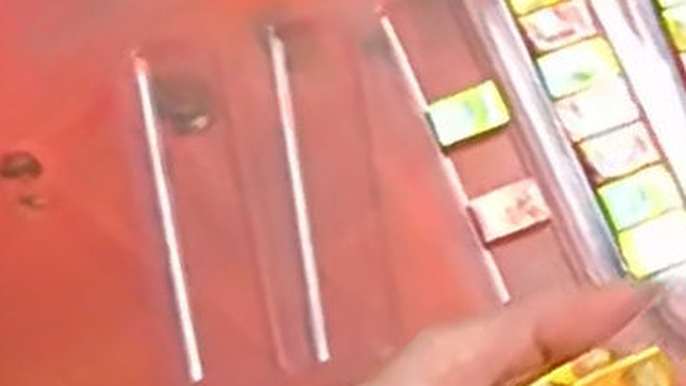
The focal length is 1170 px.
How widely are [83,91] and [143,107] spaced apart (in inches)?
0.89

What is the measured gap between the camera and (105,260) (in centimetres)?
41.1

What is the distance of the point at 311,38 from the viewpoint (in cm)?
42.5

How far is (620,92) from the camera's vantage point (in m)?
0.41

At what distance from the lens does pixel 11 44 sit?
0.43 m

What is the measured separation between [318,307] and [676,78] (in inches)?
5.87

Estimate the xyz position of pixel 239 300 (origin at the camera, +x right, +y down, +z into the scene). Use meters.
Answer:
(-0.036, 0.037, 0.405)

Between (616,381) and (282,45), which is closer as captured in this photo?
(616,381)

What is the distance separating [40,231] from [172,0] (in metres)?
0.10

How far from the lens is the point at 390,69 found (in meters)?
0.42

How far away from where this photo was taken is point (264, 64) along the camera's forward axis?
423mm

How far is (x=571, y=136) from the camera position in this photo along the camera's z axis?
1.335 feet

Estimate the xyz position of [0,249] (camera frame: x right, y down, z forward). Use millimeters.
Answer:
(-120, 20, 414)

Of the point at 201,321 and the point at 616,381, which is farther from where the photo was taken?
the point at 201,321

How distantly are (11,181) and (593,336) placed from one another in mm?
225

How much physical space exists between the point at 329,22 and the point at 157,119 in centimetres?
7.1

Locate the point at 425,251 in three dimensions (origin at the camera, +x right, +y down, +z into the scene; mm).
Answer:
(28, 20, 400)

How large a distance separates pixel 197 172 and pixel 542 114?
0.12m

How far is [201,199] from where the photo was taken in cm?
41.4

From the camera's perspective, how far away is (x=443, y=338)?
289 millimetres
